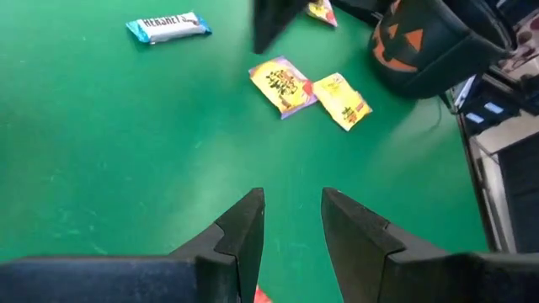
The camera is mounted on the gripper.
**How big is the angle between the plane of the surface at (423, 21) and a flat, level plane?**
81 deg

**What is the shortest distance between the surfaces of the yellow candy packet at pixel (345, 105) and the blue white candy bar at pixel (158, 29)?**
147 millimeters

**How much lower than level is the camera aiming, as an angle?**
55 deg

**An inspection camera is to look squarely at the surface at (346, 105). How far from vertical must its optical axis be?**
2 deg

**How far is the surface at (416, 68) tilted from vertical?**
8 deg

